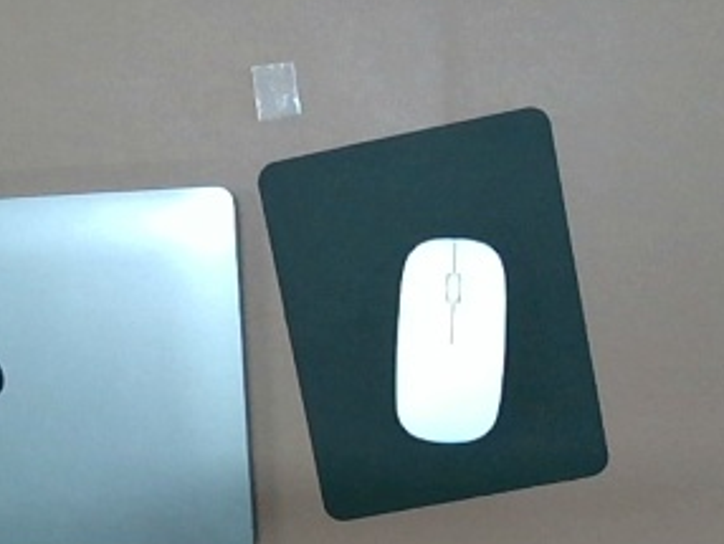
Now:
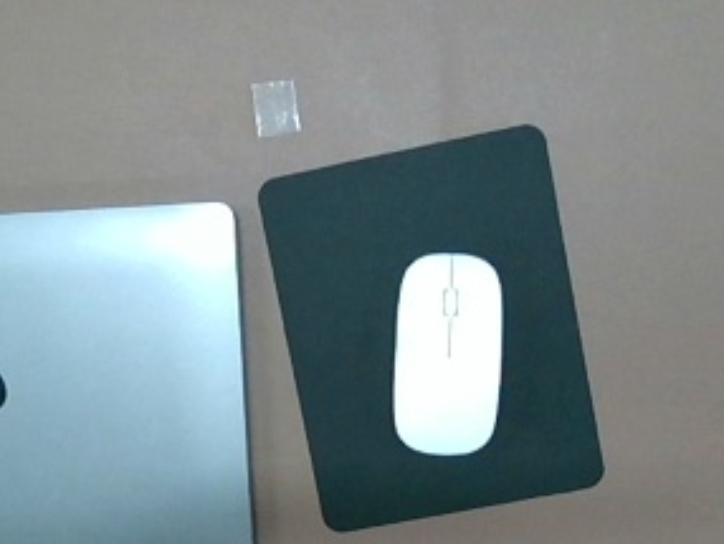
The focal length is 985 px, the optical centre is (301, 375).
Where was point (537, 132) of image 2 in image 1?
[542, 115]
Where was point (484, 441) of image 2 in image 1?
[487, 429]
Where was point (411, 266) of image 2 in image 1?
[413, 252]
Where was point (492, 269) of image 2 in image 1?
[495, 254]
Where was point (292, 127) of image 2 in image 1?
[293, 110]
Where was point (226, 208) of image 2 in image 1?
[226, 193]
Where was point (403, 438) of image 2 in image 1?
[406, 426]
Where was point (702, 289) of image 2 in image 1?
[709, 275]
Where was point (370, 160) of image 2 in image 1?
[372, 144]
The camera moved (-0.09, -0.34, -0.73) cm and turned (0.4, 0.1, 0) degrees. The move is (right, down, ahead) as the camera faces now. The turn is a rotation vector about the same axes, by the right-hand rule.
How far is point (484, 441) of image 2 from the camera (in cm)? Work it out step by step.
Same point in image 1: (487, 429)
Lens distortion: small
Corrected for the turn = (487, 429) rotated by (-0.4, -0.1, 0) degrees = (485, 436)
Shift in y = 436 − 441 = -5 px, too small to triangulate
Depth by eye ≈ 56.1 cm
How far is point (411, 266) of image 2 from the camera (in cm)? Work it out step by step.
Same point in image 1: (413, 252)
Lens distortion: small
Corrected for the turn = (413, 252) rotated by (-0.4, -0.1, 0) degrees = (411, 259)
Shift in y = 259 − 266 = -7 px, too small to triangulate
Depth by eye ≈ 55.4 cm
